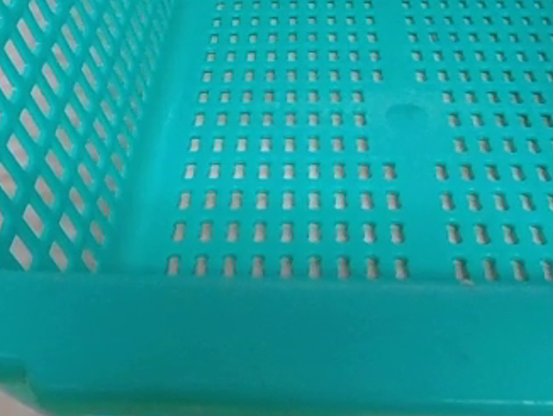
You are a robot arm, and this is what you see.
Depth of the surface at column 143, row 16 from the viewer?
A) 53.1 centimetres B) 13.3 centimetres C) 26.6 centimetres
C
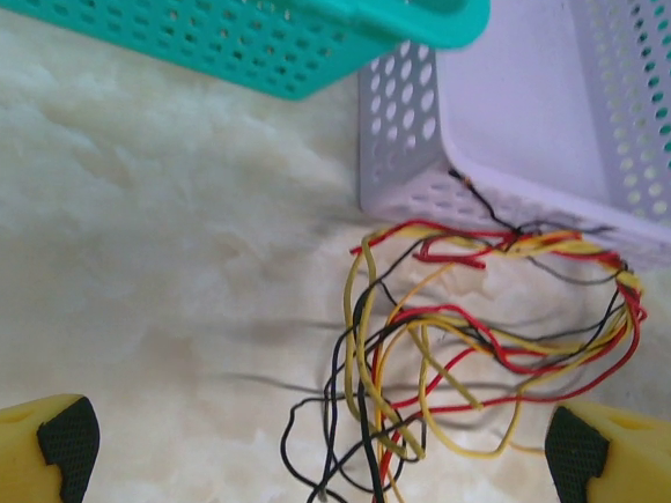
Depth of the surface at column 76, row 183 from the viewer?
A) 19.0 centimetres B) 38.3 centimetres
A
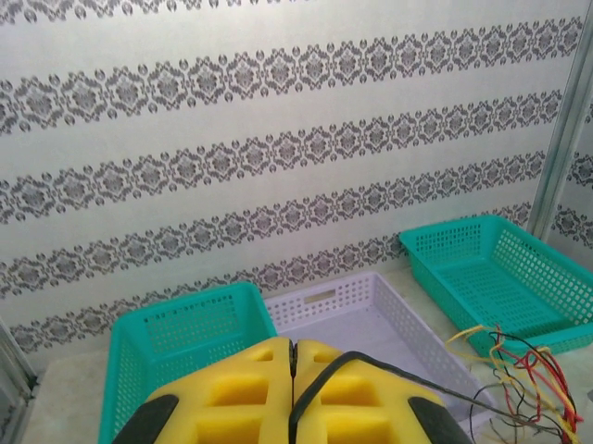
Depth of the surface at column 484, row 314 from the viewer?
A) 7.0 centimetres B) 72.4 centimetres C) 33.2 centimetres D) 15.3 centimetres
B
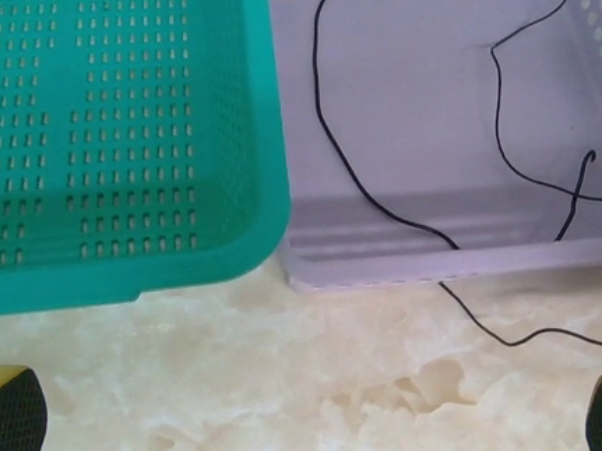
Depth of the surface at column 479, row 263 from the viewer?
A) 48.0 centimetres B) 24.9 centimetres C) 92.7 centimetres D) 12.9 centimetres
B
